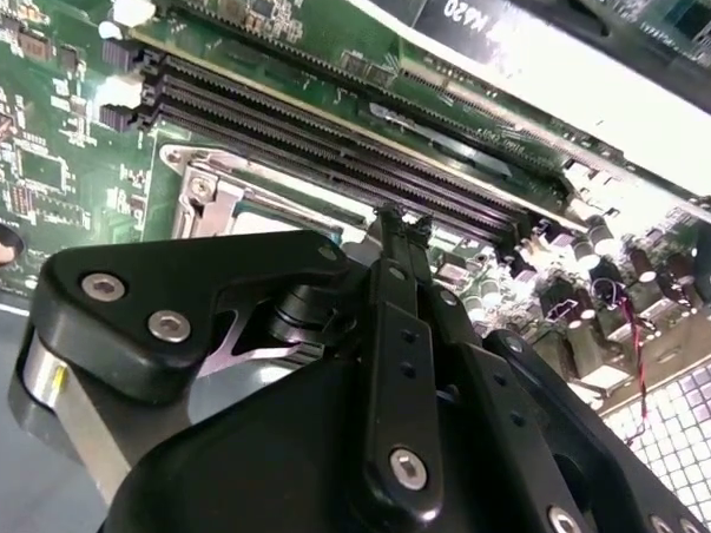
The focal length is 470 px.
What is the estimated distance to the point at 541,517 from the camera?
6.2cm

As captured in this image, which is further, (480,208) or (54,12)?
(480,208)

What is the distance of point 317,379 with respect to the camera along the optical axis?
80 millimetres

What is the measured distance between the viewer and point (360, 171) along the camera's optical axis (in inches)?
6.62

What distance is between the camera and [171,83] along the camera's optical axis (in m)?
0.142

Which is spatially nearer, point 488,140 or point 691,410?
point 488,140

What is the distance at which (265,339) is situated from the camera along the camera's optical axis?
10.6cm

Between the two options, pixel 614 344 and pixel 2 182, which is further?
pixel 614 344

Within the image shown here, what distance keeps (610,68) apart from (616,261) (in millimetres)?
143

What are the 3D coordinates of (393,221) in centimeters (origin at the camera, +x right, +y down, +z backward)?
(1.2, -1.5, -15.0)

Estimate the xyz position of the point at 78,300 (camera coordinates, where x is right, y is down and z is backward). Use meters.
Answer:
(-0.040, 0.005, -0.068)

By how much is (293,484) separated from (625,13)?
14.2cm

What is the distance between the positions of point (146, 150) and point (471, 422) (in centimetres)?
14.3

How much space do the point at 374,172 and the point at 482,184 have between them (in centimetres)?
4.5

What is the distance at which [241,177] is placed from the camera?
0.557 feet

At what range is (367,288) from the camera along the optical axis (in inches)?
4.38

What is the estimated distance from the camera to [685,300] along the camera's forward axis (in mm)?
189

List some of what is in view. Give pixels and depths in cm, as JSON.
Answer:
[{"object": "cover", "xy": [212, 191], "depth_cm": 17.0}]
